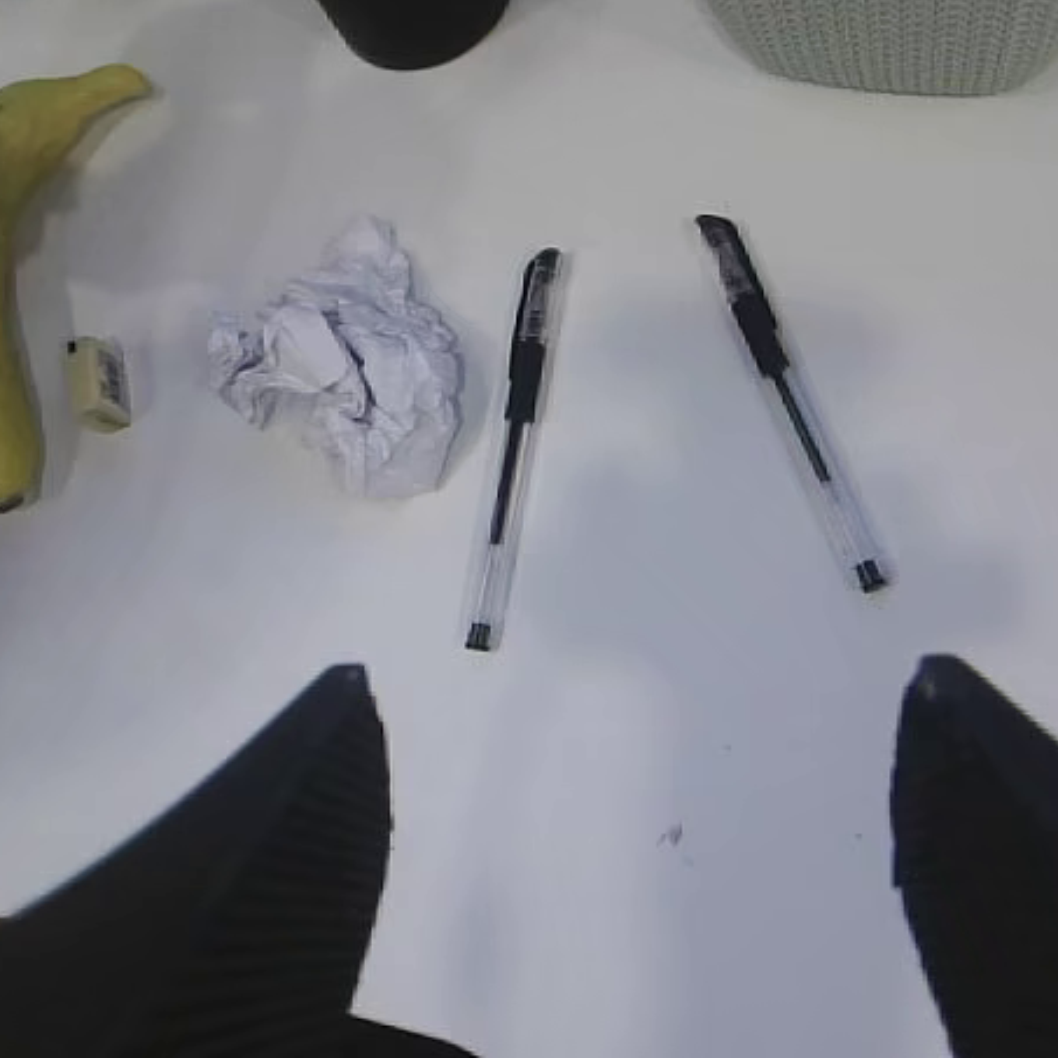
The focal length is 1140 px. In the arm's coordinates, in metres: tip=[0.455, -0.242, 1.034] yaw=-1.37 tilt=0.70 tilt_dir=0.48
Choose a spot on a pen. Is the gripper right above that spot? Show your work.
Pen: pixel (848, 531)
Spot straight below the gripper: (794, 718)
Error right in the image ≈ 0.019 m
Error up in the image ≈ 0.060 m
Image right, in the arm's axes = (cos(yaw), sin(yaw)) = (cos(-1.37), sin(-1.37)) = (0.199, -0.980)
Image up, in the arm's axes = (-sin(yaw), cos(yaw)) = (0.980, 0.199)
Move = error right · image right + error up · image up = 0.019 · (0.199, -0.980) + 0.060 · (0.980, 0.199) = (0.063, -0.007) m
Goal = tip + move = (0.455, -0.242) + (0.063, -0.007) = (0.518, -0.249) m
Length of the move = √(0.063² + (-0.007)²) = 0.063 m
Lined up (within 0.02 m)? 0.063 ≥ 0.02, so no
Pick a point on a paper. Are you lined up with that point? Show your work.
Paper: pixel (344, 358)
Spot straight below the gripper: (794, 718)
Error right in the image ≈ -0.147 m
Error up in the image ≈ 0.121 m
Image right, in the arm's axes = (cos(yaw), sin(yaw)) = (cos(-1.37), sin(-1.37)) = (0.199, -0.980)
Image up, in the arm's axes = (-sin(yaw), cos(yaw)) = (0.980, 0.199)
Move = error right · image right + error up · image up = -0.147 · (0.199, -0.980) + 0.121 · (0.980, 0.199) = (0.089, 0.168) m
Goal = tip + move = (0.455, -0.242) + (0.089, 0.168) = (0.544, -0.074) m
Length of the move = √(0.089² + 0.168²) = 0.190 m
Lined up (within 0.02 m)? 0.190 ≥ 0.02, so no
